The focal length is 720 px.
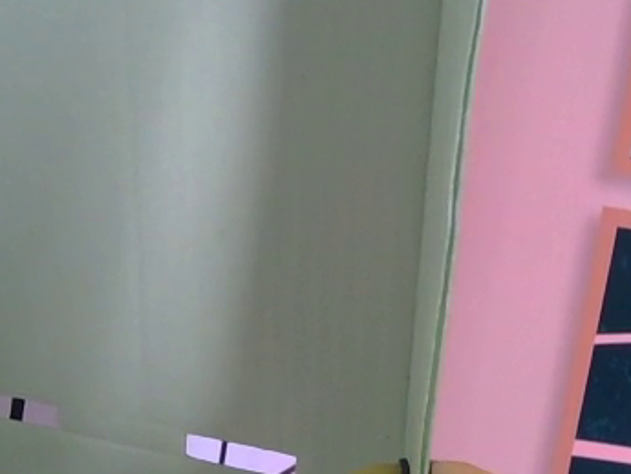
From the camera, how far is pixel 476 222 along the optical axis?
47.1 centimetres

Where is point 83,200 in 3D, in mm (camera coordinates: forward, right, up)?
(144, -44, 7)

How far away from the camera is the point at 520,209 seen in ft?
1.507

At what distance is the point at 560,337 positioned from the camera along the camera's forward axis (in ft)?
1.471

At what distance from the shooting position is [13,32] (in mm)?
138

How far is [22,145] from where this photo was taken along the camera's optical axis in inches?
5.65

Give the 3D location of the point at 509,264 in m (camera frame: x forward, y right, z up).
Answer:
(0.462, 0.127, -0.018)

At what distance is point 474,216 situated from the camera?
0.472 meters

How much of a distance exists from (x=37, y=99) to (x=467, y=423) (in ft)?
1.297

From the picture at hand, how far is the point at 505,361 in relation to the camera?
46.3 cm

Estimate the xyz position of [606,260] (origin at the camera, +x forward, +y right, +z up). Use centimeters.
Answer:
(43.7, 18.3, -1.5)

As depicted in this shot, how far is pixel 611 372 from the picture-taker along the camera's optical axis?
435 mm

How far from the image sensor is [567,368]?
0.447 metres
